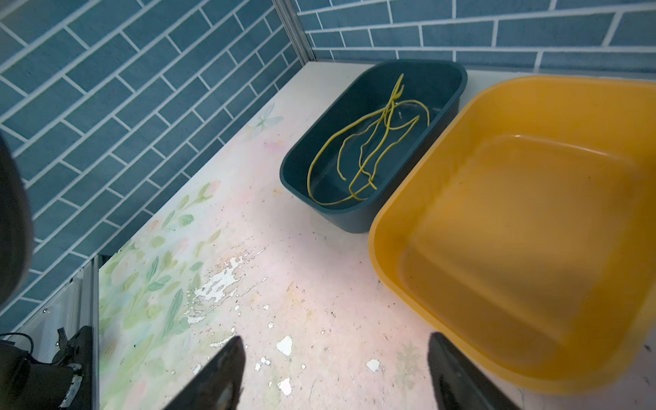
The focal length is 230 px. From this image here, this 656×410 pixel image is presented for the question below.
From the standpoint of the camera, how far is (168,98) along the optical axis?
52.6 centimetres

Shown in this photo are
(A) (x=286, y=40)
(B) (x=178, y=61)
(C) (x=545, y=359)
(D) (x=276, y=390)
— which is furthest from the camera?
(A) (x=286, y=40)

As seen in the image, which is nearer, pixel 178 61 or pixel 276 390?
pixel 276 390

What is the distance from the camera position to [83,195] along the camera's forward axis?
49.9 centimetres

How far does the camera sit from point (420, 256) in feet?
0.799

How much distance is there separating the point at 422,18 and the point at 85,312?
0.813 meters

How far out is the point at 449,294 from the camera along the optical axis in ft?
0.708

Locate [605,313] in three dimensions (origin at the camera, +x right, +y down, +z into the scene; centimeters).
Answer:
(18.1, 6.1, 15.3)

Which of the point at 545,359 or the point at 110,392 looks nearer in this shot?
the point at 545,359

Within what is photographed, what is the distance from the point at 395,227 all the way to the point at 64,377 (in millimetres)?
513

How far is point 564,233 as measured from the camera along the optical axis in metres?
0.204

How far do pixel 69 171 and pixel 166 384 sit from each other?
0.467 metres

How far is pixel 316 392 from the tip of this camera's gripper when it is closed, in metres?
0.168

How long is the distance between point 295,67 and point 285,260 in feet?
1.976

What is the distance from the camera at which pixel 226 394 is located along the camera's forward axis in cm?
7.8

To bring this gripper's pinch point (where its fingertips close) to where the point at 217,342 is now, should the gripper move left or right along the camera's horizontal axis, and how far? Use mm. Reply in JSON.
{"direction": "left", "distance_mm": 147}

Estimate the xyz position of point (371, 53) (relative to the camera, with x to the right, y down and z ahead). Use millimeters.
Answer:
(88, -348, 531)

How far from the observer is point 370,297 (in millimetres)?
247

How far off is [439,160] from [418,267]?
0.106 meters

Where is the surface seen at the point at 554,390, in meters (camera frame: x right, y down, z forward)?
(0.114, 0.085, 0.119)

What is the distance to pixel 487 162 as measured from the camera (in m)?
0.267

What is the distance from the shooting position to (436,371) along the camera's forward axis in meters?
0.085

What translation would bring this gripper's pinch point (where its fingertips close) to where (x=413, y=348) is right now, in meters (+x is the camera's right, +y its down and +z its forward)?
(0.073, 0.062, 0.114)

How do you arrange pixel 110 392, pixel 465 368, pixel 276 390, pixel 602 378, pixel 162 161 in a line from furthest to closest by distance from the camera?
pixel 162 161 > pixel 110 392 > pixel 276 390 > pixel 602 378 > pixel 465 368

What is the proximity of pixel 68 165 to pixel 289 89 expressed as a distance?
0.490m

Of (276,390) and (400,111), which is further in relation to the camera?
(400,111)

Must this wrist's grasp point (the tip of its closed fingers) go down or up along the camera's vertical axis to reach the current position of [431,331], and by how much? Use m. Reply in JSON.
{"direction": "down", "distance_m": 0.049}
